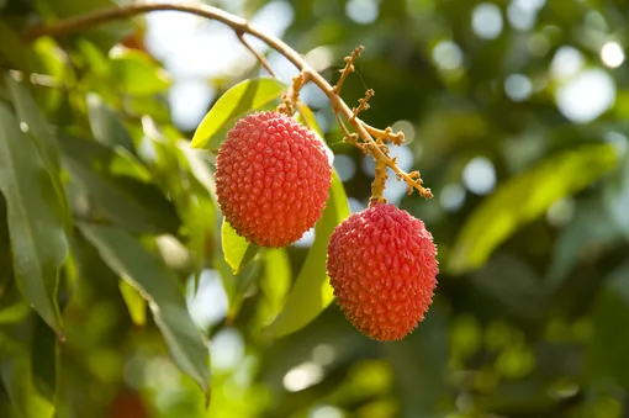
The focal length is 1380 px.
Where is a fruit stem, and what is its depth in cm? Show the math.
Pixel: (379, 179)
Edges: (376, 204), (381, 138)
Span in pixels = sqrt((381 - 376)^2 + (204 - 138)^2) = 66 px
Physical span: about 1.8 cm
Depth = focal length * physical span / span in pixels = 1380 * 1.8 / 66 = 37.6 cm
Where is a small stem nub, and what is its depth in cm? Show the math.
Pixel: (348, 68)
Edges: (334, 93), (360, 46)
Span in pixels = sqrt((360 - 334)^2 + (93 - 46)^2) = 54 px
Physical span: about 1.4 cm
Depth = focal length * physical span / span in pixels = 1380 * 1.4 / 54 = 35.8 cm
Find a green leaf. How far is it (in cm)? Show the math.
Pixel: (156, 297)
Edges: (100, 226), (209, 391)
Span in pixels = sqrt((209 - 100)^2 + (391 - 226)^2) = 198 px
Physical span: about 6.1 cm
Depth = focal length * physical span / span in pixels = 1380 * 6.1 / 198 = 42.5 cm
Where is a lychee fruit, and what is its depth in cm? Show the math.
Pixel: (271, 179)
Edges: (268, 111), (276, 247)
Span in pixels = sqrt((276 - 268)^2 + (247 - 111)^2) = 136 px
Physical span: about 3.5 cm
Depth = focal length * physical span / span in pixels = 1380 * 3.5 / 136 = 35.5 cm
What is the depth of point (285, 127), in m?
0.360
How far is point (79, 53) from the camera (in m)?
0.526
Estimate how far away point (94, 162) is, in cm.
46.8
